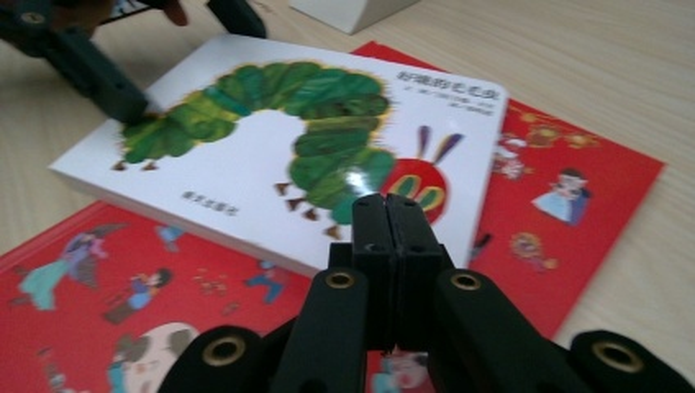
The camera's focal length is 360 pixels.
With the green caterpillar located at (330, 167) set to zero depth, the spot at (190, 48) sits at 12 centimeters.
In camera coordinates, the red picture book located at (99, 271) has a depth of 14 centimeters.
When the spot at (499, 63) and the spot at (289, 259) are compared by distance to the camera, the closer is the spot at (289, 259).
The direct distance between the red picture book located at (99, 271) and the green caterpillar located at (330, 167) works out to 10 centimeters.
Relative to the camera, the spot at (645, 164) sits at a depth of 15 centimeters.
In this image, the depth of the spot at (315, 180) is roughly 14 centimeters.
Between the spot at (190, 48) and the spot at (464, 71), the distance is 20 centimeters.
